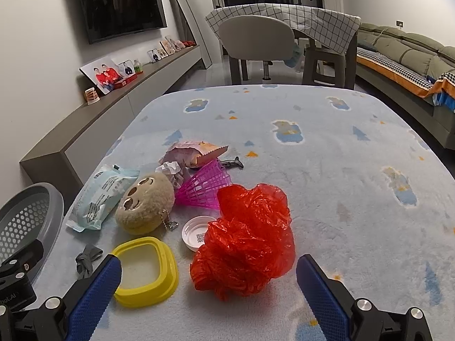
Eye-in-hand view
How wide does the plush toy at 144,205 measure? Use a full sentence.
In reality, the plush toy at 144,205 is 7.3 cm wide.

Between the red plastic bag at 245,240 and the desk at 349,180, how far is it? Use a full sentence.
The distance separating the desk at 349,180 and the red plastic bag at 245,240 is roughly 20.1 cm.

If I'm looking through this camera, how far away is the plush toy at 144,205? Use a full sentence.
The photo places the plush toy at 144,205 at a depth of 21.2 cm.

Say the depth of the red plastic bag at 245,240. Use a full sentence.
The camera sees the red plastic bag at 245,240 at a depth of 14.9 cm.

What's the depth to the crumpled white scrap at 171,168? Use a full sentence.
In this image, the depth of the crumpled white scrap at 171,168 is roughly 26.3 cm.

